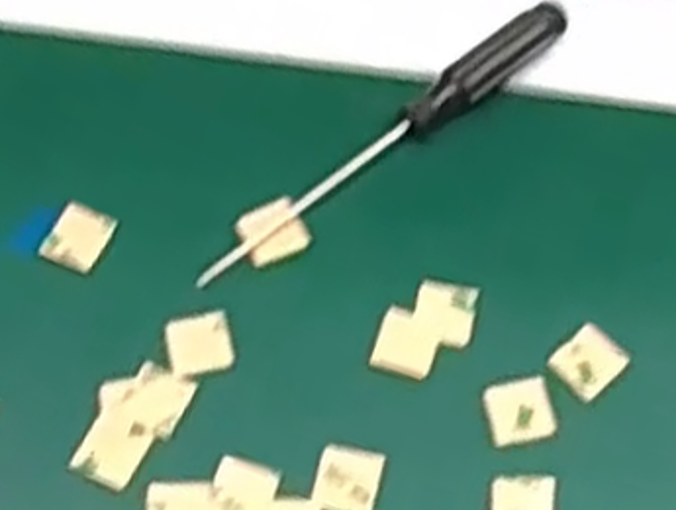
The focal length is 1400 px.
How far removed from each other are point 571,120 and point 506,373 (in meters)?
0.08

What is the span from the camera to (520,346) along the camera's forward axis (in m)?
0.37

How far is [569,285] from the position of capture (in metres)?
0.38

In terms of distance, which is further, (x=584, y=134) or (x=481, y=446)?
(x=584, y=134)

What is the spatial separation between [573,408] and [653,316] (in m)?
0.04

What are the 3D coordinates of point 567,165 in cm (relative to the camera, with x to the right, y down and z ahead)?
(6.5, -2.5, 39.5)

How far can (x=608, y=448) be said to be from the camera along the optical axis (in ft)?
1.18

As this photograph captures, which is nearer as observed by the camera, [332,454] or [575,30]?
[332,454]

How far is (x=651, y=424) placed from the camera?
0.36 metres

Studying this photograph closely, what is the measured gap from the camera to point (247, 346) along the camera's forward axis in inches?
14.70

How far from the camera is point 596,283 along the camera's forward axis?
37.9 centimetres

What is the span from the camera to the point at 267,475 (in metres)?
0.36

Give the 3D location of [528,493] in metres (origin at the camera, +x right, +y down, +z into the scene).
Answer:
(0.048, 0.060, 0.353)

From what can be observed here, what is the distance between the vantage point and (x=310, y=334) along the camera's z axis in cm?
37.5

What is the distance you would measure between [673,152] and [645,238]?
0.03 m

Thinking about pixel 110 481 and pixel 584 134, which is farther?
pixel 584 134

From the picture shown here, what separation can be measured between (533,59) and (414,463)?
12.7cm

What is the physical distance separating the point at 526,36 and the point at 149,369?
144 mm

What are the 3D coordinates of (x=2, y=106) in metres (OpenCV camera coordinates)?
(-0.097, -0.043, 0.414)

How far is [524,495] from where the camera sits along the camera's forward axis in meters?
0.35
